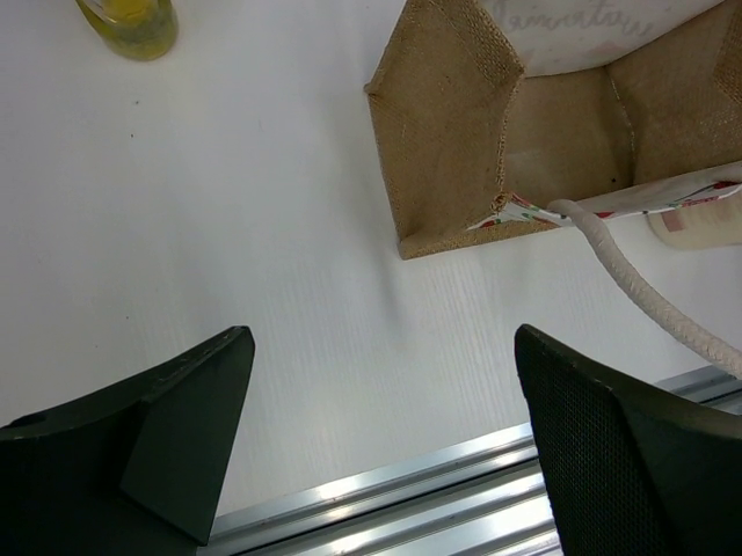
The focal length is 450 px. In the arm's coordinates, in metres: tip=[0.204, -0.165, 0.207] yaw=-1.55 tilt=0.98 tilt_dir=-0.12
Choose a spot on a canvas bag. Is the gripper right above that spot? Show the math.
Canvas bag: at (482, 144)
Spot straight below the gripper: (330, 327)
Offset right in the picture ≈ 0.068 m
Offset up in the picture ≈ 0.096 m
Picture right, in the arm's axes = (cos(yaw), sin(yaw)) = (cos(-1.55), sin(-1.55)) = (0.021, -1.000)
Picture up, in the arm's axes = (-sin(yaw), cos(yaw)) = (1.000, 0.021)
Move = offset right × picture right + offset up × picture up = 0.068 × (0.021, -1.000) + 0.096 × (1.000, 0.021) = (0.097, -0.066) m
Goal = tip + move = (0.204, -0.165) + (0.097, -0.066) = (0.301, -0.231) m
Distance to move = √(0.097² + (-0.066)²) = 0.117 m
Lined up (within 0.02 m)? 0.117 ≥ 0.02, so no
